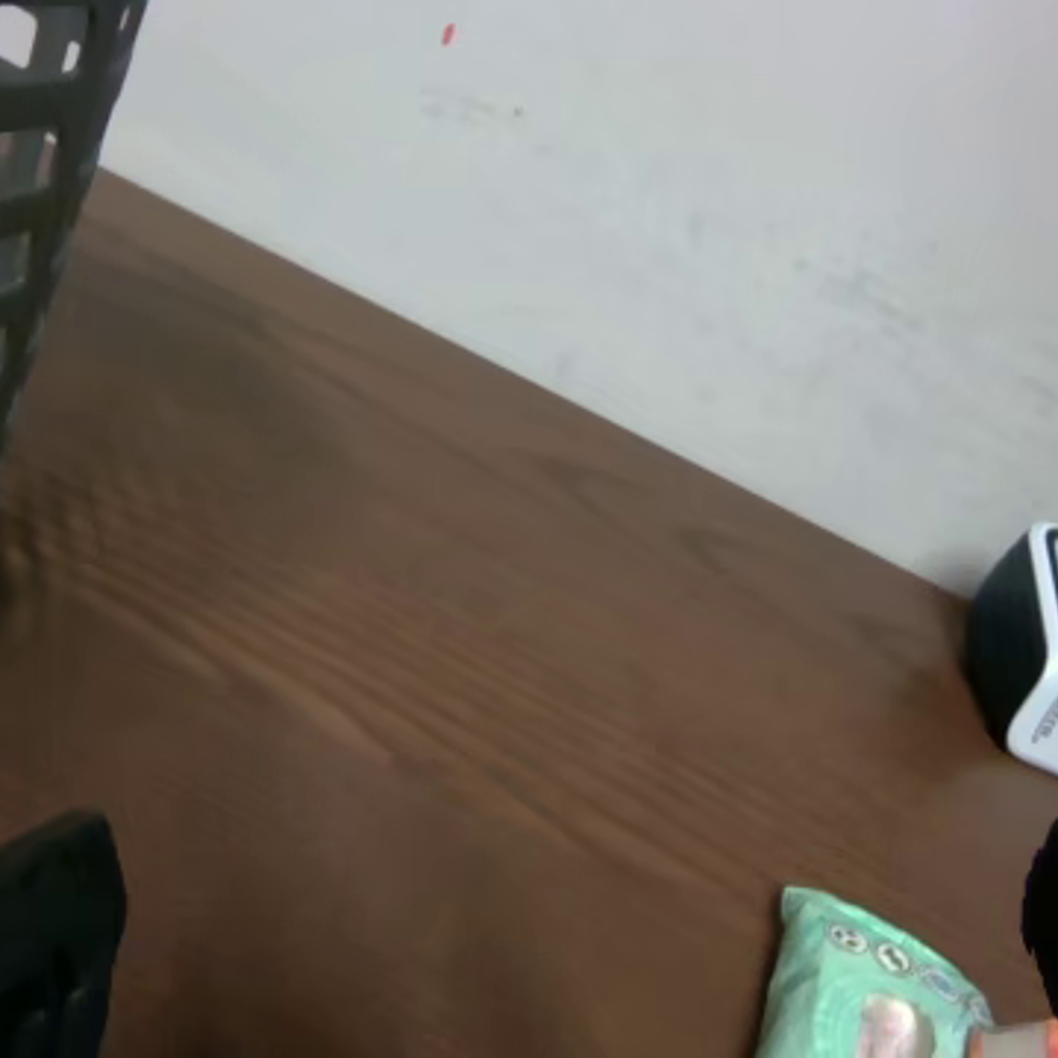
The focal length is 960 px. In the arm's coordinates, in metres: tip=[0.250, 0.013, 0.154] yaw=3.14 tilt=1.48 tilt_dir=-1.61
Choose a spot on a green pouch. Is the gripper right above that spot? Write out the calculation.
Green pouch: pixel (871, 1000)
Going straight down, the gripper lands: below the picture
Gap right in the picture ≈ 0.163 m
Gap up in the picture ≈ 0.105 m
Picture right, in the arm's axes = (cos(yaw), sin(yaw)) = (cos(3.14), sin(3.14)) = (-1.000, 0.002)
Picture up, in the arm's axes = (-sin(yaw), cos(yaw)) = (-0.002, -1.000)
Move = gap right * picture right + gap up * picture up = 0.163 * (-1.000, 0.002) + 0.105 * (-0.002, -1.000) = (-0.163, -0.105) m
Target = tip + move = (0.250, 0.013) + (-0.163, -0.105) = (0.087, -0.092) m
Distance to move = sqrt((-0.163)^2 + (-0.105)^2) = 0.194 m
Lined up (within 0.02 m)? 0.194 >= 0.02, so no
